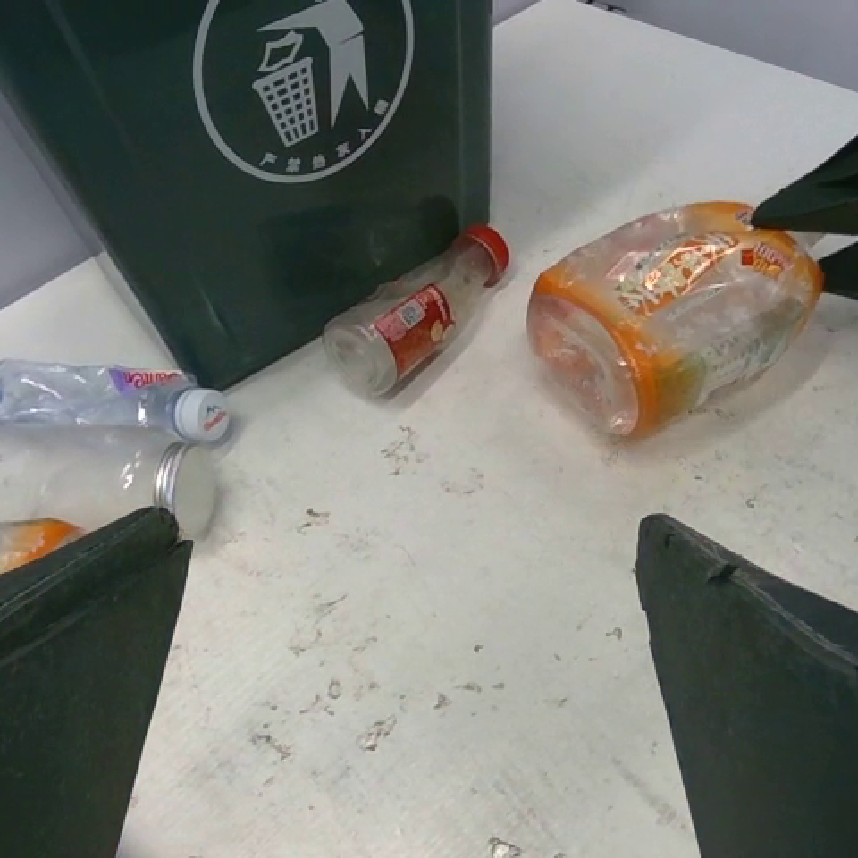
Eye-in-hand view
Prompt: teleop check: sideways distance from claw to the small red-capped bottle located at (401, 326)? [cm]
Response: Left by 1.7 cm

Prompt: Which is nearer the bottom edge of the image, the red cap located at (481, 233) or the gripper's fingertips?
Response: The gripper's fingertips

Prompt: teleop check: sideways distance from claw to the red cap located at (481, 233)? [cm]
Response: Right by 3.5 cm

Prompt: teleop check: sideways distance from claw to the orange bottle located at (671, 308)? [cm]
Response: Right by 13.4 cm

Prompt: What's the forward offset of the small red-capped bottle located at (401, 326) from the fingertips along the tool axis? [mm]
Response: 270 mm

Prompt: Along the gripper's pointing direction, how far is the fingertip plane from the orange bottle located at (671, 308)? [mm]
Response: 246 mm

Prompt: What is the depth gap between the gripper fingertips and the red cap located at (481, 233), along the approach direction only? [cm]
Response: 37.1 cm

